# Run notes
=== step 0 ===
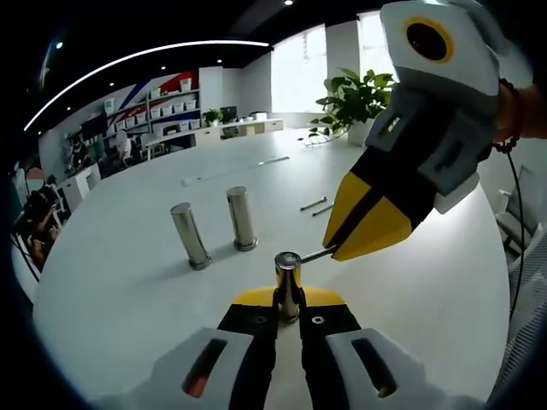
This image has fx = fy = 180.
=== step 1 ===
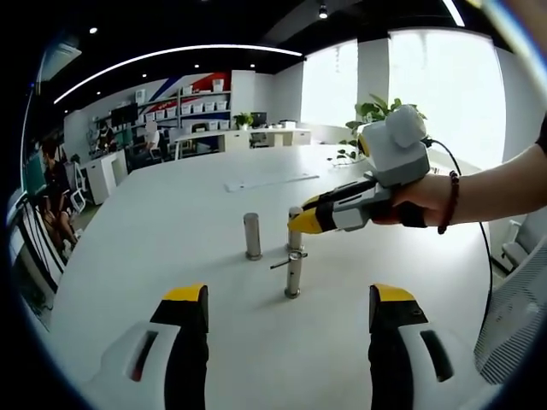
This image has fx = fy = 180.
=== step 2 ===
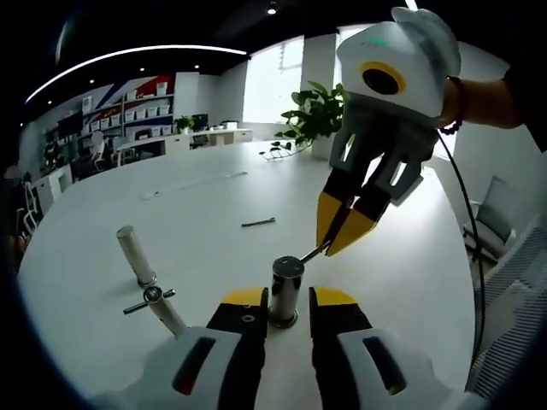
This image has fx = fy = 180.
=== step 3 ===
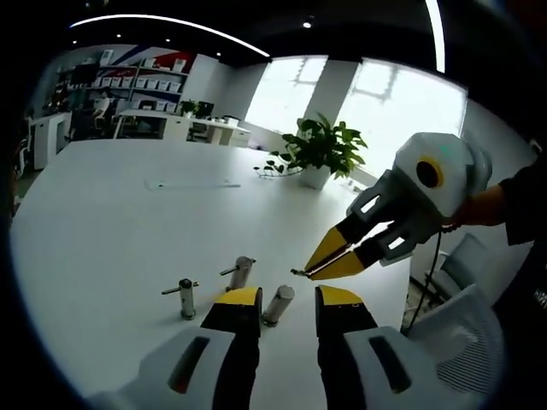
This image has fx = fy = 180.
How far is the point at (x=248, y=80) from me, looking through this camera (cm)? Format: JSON {"value_cm": 389.7}
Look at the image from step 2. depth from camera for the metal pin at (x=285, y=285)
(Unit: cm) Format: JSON {"value_cm": 10.3}
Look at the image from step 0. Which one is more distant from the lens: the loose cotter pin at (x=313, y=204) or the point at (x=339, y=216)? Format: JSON {"value": "loose cotter pin at (x=313, y=204)"}
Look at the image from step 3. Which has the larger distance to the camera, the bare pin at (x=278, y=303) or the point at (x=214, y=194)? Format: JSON {"value": "point at (x=214, y=194)"}
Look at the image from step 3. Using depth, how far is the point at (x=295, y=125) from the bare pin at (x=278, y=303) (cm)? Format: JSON {"value_cm": 335.4}
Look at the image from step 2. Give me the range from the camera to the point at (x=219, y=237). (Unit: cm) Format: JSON {"value_cm": 23.1}
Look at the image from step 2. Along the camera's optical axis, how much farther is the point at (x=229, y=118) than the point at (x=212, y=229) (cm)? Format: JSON {"value_cm": 404.4}
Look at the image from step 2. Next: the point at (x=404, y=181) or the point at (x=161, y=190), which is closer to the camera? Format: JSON {"value": "point at (x=404, y=181)"}
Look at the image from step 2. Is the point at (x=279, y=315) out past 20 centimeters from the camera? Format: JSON {"value": false}
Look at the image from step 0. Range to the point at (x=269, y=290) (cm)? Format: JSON {"value_cm": 9.7}
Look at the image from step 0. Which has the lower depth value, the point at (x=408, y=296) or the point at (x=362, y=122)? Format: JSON {"value": "point at (x=408, y=296)"}
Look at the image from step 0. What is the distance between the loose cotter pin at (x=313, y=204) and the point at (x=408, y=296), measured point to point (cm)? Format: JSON {"value_cm": 18.2}
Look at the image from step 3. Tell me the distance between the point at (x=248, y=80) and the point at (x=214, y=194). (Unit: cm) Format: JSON {"value_cm": 488.0}
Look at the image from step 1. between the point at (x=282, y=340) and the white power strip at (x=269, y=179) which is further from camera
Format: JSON {"value": "white power strip at (x=269, y=179)"}
